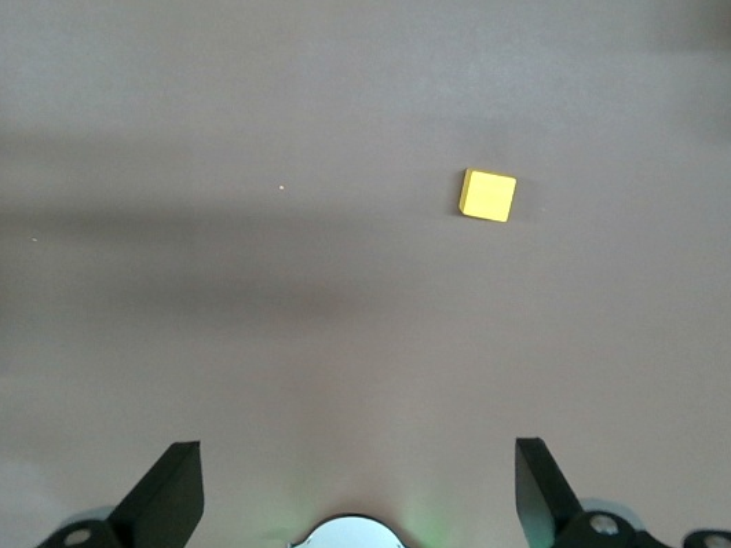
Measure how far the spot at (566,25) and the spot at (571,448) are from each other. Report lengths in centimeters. 52.6
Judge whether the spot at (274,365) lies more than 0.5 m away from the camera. Yep.
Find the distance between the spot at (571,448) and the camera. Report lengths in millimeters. 699
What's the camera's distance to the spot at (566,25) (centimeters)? 56.5
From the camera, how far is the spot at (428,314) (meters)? 0.664
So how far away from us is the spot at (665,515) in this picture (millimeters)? 716
